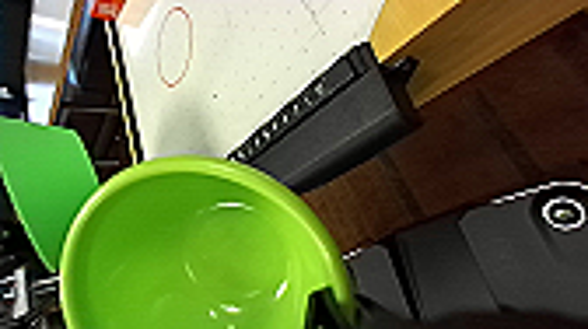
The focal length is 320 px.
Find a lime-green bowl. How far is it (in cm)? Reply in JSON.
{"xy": [201, 250], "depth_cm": 17.3}
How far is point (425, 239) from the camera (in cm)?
74.8
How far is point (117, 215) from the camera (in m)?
0.150
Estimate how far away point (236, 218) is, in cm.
16.7
